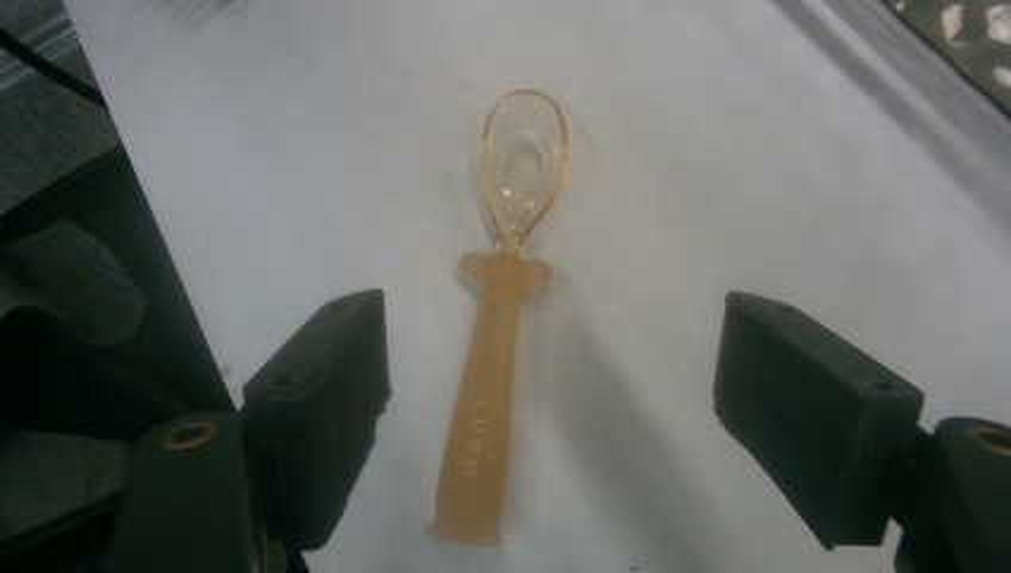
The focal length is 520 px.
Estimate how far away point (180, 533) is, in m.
0.049
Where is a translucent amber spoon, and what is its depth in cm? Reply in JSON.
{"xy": [525, 142], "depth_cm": 17.3}
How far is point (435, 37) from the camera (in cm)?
18.7
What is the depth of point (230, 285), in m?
0.172
